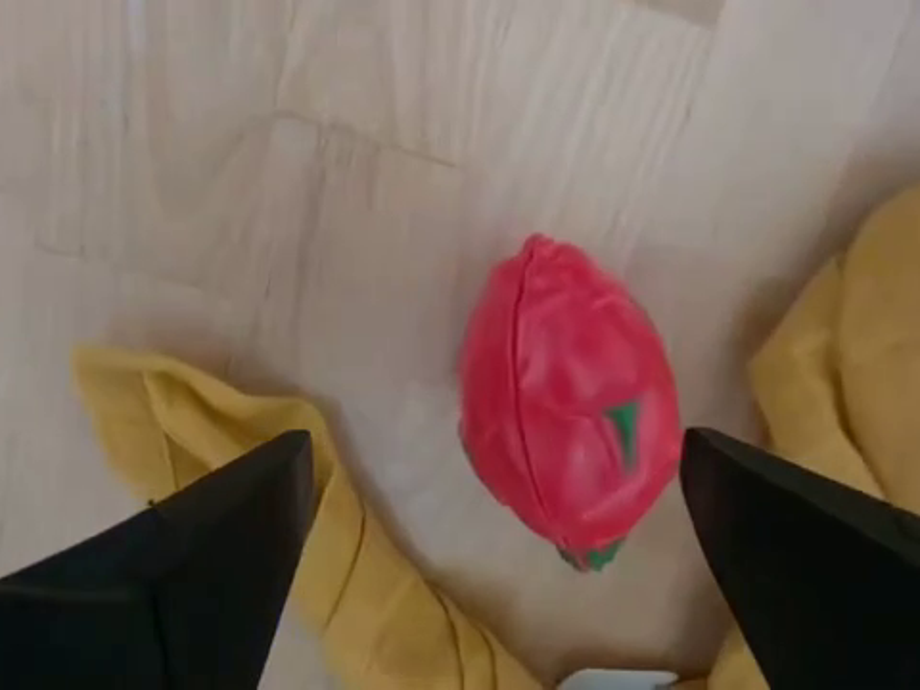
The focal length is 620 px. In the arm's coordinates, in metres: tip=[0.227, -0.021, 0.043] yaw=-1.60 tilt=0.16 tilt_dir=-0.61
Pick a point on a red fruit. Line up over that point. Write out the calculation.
Red fruit: pixel (572, 420)
Where the gripper would land: (477, 417)
Gap right in the picture ≈ 0.017 m
Gap up in the picture ≈ 0.001 m
Picture right, in the arm's axes = (cos(yaw), sin(yaw)) = (cos(-1.60), sin(-1.60)) = (-0.029, -1.000)
Picture up, in the arm's axes = (-sin(yaw), cos(yaw)) = (1.000, -0.029)
Move = gap right × picture right + gap up × picture up = 0.017 × (-0.029, -1.000) + 0.001 × (1.000, -0.029) = (0.001, -0.017) m
Target = tip + move = (0.227, -0.021) + (0.001, -0.017) = (0.228, -0.038) m
Length of the move = √(0.001² + (-0.017)²) = 0.017 m
Lined up before moving (within 0.02 m)? 0.017 < 0.02, so yes
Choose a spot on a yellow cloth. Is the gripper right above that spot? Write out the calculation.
Yellow cloth: pixel (175, 420)
Where the gripper would land: (477, 417)
Gap right in the picture ≈ -0.069 m
Gap up in the picture ≈ -0.008 m
Picture right, in the arm's axes = (cos(yaw), sin(yaw)) = (cos(-1.60), sin(-1.60)) = (-0.029, -1.000)
Picture up, in the arm's axes = (-sin(yaw), cos(yaw)) = (1.000, -0.029)
Move = gap right × picture right + gap up × picture up = -0.069 × (-0.029, -1.000) + (-0.008) × (1.000, -0.029) = (-0.006, 0.069) m
Target = tip + move = (0.227, -0.021) + (-0.006, 0.069) = (0.221, 0.048) m
Length of the move = √((-0.006)² + 0.069²) = 0.069 m
Lined up (within 0.02 m)? 0.069 ≥ 0.02, so no
